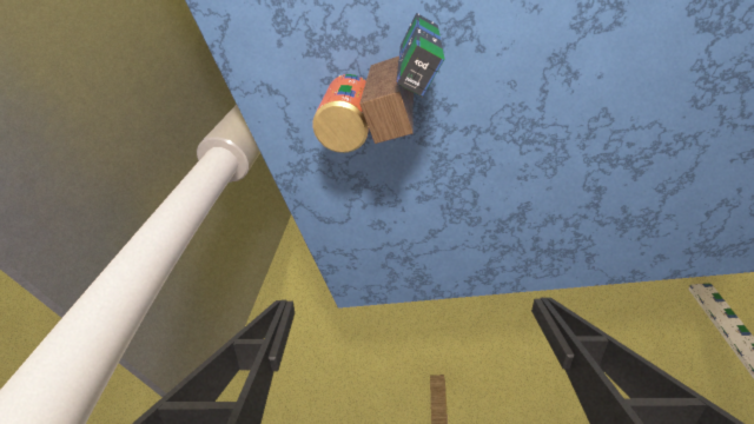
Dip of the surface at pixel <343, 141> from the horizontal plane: 0 deg
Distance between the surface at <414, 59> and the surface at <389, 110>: 6.6 centimetres
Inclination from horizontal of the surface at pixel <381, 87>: 90 deg
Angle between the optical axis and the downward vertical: 39 deg
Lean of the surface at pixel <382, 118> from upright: 90 deg
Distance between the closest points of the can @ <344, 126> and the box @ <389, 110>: 0.9 centimetres
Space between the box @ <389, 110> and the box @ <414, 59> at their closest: 1.0 centimetres
